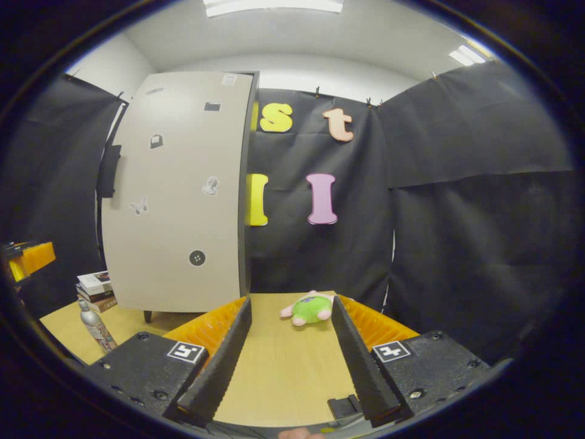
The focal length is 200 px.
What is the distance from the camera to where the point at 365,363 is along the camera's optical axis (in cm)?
6.2

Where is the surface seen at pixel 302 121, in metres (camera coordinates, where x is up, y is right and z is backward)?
(0.603, 0.057, -0.929)

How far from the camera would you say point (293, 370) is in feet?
1.10

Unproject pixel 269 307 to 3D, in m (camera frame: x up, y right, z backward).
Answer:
(-0.394, -0.089, -0.695)

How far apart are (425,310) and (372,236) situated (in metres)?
0.52

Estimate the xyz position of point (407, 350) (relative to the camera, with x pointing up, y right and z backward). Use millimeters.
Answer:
(-69, 55, -59)

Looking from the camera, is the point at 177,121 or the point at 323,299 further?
the point at 323,299

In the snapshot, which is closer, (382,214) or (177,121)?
(177,121)

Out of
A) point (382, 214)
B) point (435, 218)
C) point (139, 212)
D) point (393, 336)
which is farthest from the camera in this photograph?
point (382, 214)

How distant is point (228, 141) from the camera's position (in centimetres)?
40.7

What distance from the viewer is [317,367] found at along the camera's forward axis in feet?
1.12

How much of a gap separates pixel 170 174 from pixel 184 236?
162 millimetres

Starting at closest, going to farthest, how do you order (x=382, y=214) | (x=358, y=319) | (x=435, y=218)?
(x=358, y=319), (x=435, y=218), (x=382, y=214)

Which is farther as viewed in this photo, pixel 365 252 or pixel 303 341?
pixel 365 252

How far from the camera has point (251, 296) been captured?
0.80 metres

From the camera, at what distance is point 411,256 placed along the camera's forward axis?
803 millimetres

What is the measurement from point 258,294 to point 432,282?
2.643 ft

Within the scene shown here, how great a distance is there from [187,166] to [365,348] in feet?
1.49

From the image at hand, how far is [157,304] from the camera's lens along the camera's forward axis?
0.36m

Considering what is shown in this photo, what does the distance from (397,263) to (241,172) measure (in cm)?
88.9

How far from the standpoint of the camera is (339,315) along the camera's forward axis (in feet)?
0.40

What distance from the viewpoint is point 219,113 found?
0.39 metres

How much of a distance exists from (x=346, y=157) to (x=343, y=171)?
0.09 metres
